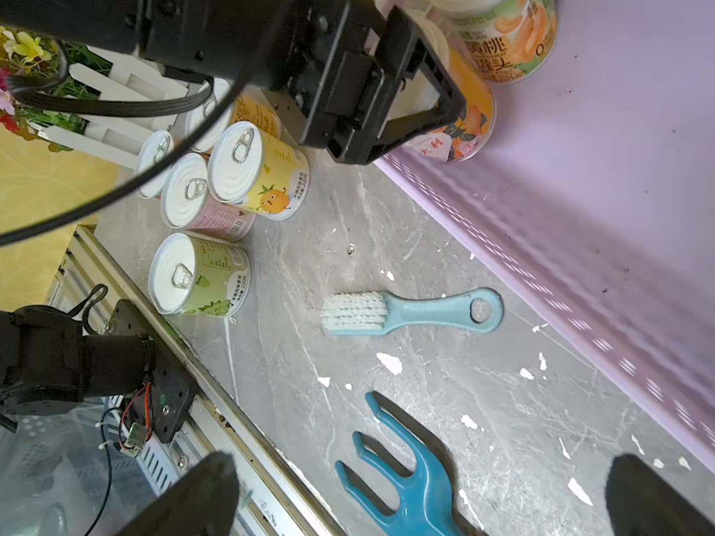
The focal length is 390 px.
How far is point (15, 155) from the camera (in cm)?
53.2
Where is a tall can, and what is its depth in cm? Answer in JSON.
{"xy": [200, 276], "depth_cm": 37.3}
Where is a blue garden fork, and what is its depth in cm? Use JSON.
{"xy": [420, 522], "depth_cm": 27.5}
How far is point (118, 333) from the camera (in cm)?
50.2
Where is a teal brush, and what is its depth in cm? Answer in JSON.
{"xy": [373, 313], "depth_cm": 32.5}
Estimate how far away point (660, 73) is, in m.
0.263
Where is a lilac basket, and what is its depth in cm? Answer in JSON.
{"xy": [705, 195], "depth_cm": 23.8}
